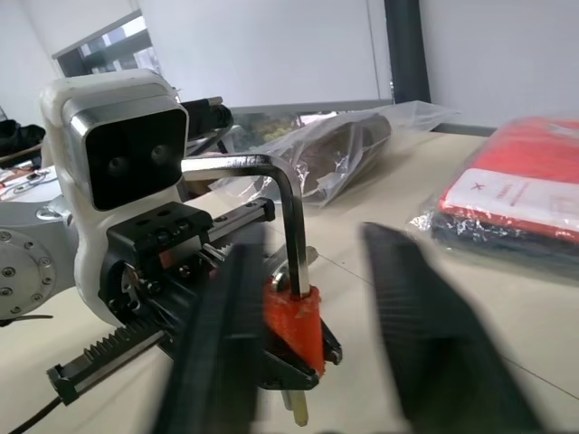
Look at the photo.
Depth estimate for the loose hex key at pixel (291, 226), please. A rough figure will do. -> 0.10 m
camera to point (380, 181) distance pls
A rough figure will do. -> 0.50 m
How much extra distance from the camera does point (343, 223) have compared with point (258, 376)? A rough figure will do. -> 0.36 m
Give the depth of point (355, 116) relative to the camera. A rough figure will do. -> 0.52 m
